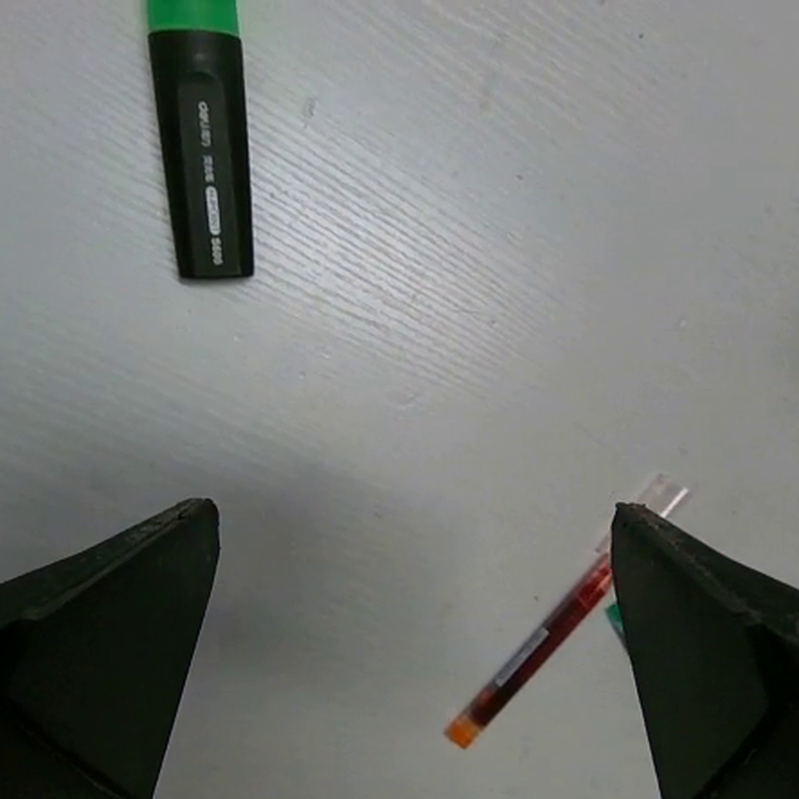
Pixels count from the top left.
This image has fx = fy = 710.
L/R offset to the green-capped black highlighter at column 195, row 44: 6.8 centimeters to the left
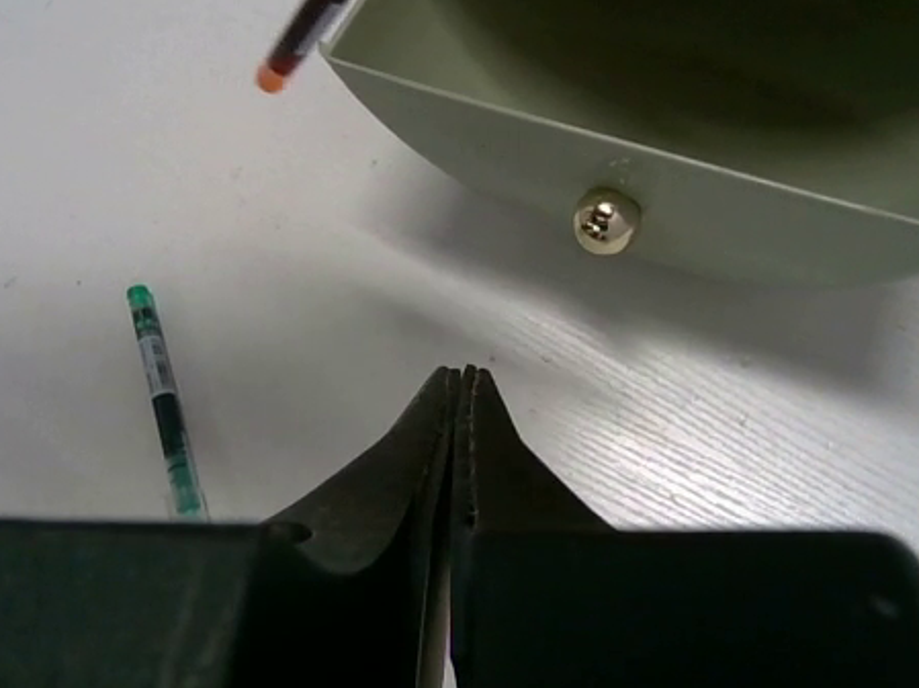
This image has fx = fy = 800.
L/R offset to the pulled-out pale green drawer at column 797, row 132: 12.1 centimeters to the right
